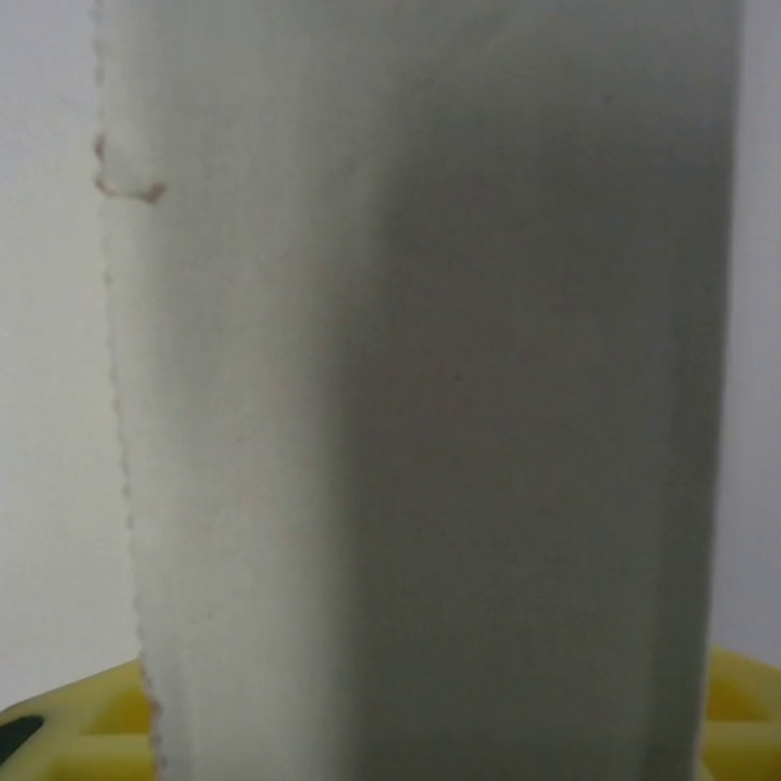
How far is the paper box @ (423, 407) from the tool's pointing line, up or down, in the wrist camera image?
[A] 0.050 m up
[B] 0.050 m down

A

